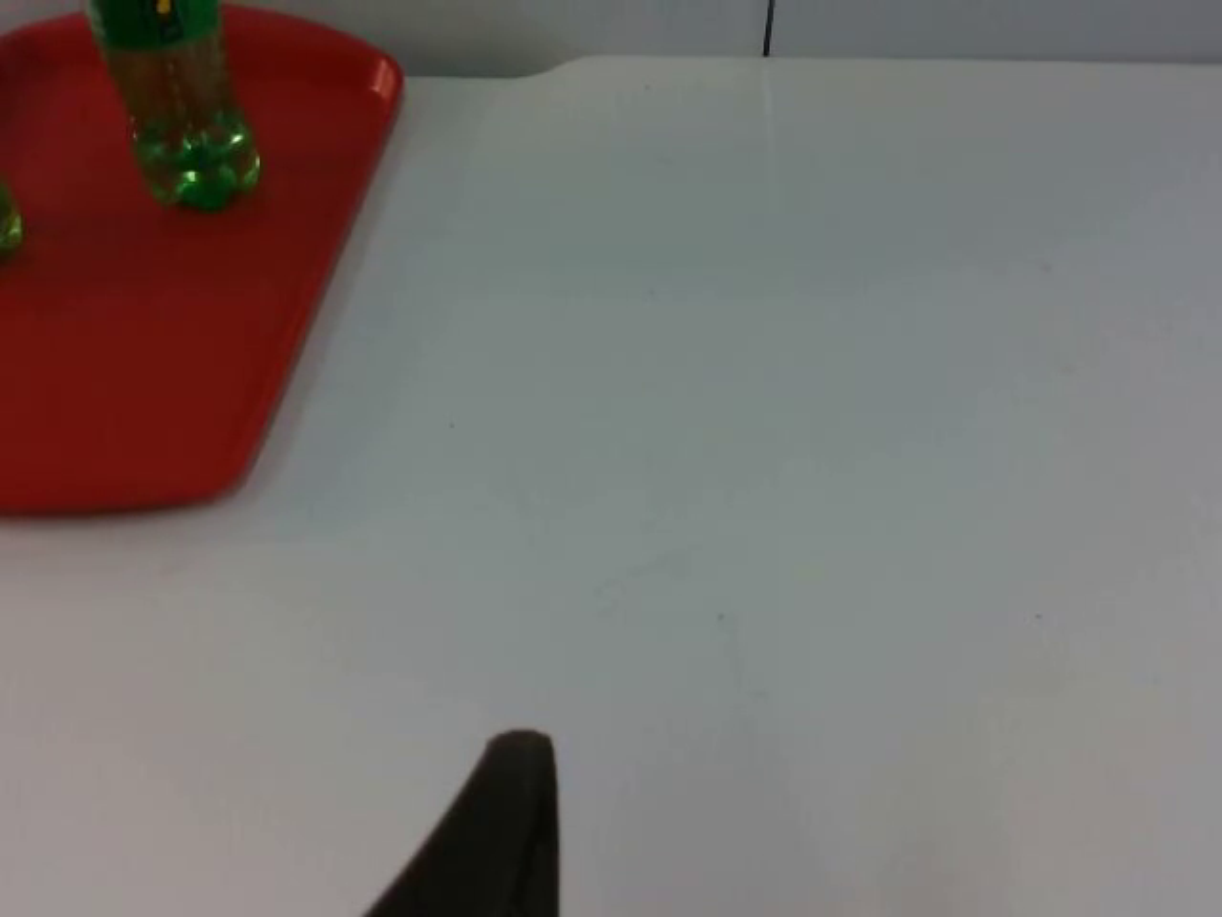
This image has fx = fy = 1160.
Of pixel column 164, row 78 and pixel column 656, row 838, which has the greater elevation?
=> It's pixel column 164, row 78.
